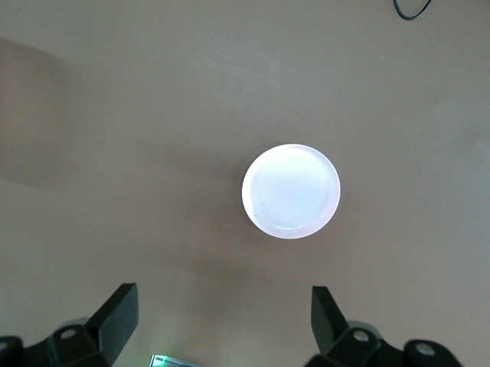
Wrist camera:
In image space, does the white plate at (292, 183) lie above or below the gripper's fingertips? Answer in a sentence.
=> The white plate at (292, 183) appears above the gripper's fingertips in the image.
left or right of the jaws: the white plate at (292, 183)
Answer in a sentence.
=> In the photo, the white plate at (292, 183) is found to the right of the gripper.
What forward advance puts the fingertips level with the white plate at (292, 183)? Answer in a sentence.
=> The along-axis distance from the fingertips to the white plate at (292, 183) works out to 0.413 metres.
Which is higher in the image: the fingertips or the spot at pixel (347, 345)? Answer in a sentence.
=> The fingertips are higher in the image.
